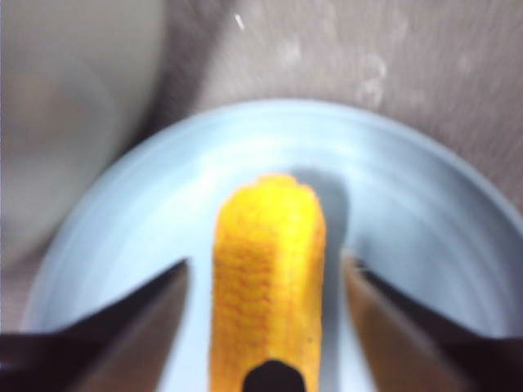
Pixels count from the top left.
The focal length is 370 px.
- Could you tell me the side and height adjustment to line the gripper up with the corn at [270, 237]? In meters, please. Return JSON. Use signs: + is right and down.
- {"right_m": 0.001, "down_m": -0.015}
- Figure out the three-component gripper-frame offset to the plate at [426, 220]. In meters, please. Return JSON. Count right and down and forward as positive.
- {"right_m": 0.060, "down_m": -0.012, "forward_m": 0.012}
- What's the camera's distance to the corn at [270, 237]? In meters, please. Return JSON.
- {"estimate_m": 0.121}
